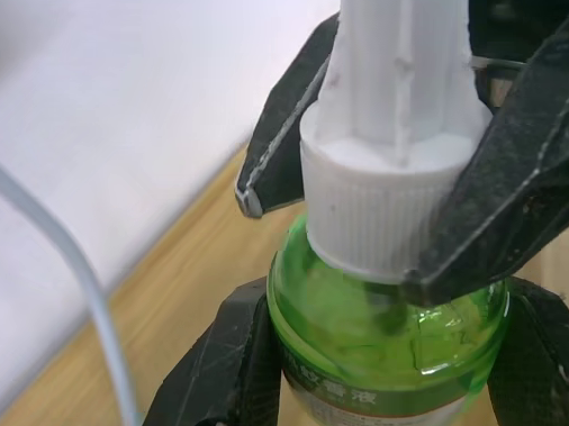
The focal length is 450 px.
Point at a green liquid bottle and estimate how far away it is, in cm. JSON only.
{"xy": [388, 357], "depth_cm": 6.5}
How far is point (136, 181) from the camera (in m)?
0.254
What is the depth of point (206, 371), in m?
0.062
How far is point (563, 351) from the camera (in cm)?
6.3
